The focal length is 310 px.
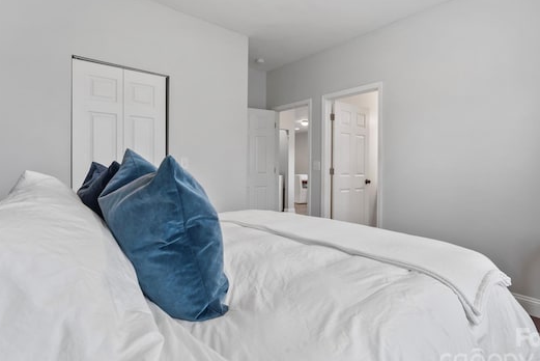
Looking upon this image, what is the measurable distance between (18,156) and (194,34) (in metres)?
1.93

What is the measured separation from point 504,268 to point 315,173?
7.75ft

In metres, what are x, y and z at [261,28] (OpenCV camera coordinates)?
(-0.09, -1.74, 3.44)

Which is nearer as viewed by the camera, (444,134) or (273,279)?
(273,279)

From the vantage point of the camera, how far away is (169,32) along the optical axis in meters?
3.09

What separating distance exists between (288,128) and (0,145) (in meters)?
6.27

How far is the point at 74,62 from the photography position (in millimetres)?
2619

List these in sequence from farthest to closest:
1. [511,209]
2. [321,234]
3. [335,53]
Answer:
[335,53], [511,209], [321,234]

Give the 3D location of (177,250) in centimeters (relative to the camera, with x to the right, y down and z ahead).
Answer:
(-24, 19, 85)

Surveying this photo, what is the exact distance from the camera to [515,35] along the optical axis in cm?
230

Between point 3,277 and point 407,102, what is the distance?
332 cm

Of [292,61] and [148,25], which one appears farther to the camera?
[292,61]

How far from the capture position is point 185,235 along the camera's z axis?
2.78 feet

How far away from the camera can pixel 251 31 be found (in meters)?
3.53

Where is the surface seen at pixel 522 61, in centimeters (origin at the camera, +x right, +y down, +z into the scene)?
(203, -95, 227)

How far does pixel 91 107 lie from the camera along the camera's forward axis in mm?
2720

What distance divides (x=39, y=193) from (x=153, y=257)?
0.43 m

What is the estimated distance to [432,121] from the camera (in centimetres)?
289

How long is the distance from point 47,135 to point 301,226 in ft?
7.02

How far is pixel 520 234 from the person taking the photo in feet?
7.66

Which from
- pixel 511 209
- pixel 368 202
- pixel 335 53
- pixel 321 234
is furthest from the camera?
pixel 368 202

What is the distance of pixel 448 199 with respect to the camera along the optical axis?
9.19 ft

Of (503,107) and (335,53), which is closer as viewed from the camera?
(503,107)
